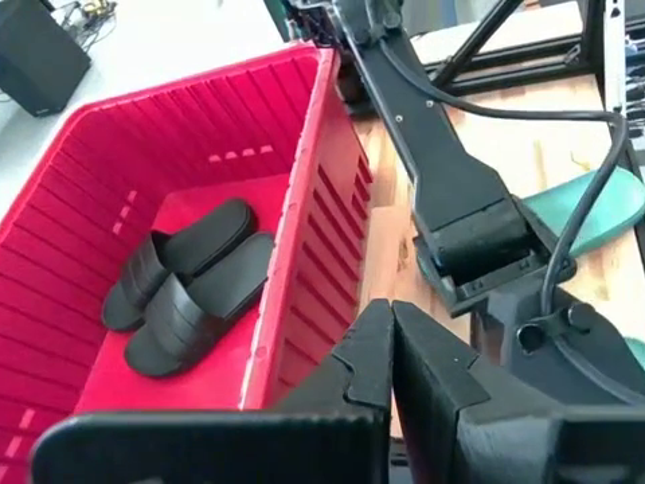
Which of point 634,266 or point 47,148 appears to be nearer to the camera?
point 634,266

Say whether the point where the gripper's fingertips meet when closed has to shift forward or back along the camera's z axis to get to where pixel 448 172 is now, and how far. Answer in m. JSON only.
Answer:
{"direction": "forward", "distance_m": 0.190}

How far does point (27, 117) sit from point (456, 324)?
403.9 centimetres

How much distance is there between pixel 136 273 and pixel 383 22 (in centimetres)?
48.1

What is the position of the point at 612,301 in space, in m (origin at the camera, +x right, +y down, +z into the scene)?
(0.306, 0.063, 0.433)

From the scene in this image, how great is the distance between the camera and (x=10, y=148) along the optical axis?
334.2cm

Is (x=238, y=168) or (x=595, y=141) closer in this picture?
(x=595, y=141)

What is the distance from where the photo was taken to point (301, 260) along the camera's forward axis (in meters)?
0.378

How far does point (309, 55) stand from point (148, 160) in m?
0.358

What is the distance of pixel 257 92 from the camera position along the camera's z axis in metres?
0.575

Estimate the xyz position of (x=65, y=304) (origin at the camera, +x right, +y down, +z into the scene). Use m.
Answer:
(-0.344, 0.084, 0.608)

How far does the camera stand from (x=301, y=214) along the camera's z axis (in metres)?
0.374

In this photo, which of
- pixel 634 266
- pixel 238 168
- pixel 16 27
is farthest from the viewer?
pixel 16 27

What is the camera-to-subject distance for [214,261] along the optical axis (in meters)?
0.630

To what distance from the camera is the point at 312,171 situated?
0.395m

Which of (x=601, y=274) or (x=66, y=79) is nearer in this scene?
(x=601, y=274)

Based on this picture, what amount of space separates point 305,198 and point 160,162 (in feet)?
1.435

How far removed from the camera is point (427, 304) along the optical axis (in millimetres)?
514

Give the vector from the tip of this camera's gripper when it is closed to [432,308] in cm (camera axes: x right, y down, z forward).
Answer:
(11.2, 5.9, 40.1)

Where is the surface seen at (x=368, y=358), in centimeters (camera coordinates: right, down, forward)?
(0.8, 2.0, 7.3)

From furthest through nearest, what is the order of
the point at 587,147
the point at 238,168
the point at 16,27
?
1. the point at 16,27
2. the point at 238,168
3. the point at 587,147

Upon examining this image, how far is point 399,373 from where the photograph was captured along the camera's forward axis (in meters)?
0.089

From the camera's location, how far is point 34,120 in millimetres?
3476

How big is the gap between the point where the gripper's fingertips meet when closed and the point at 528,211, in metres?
0.207

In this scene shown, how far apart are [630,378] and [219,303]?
1.523ft

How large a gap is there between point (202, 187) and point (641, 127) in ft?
2.396

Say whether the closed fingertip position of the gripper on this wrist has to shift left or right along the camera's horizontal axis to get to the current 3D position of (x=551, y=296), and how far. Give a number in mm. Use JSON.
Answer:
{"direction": "right", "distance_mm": 114}
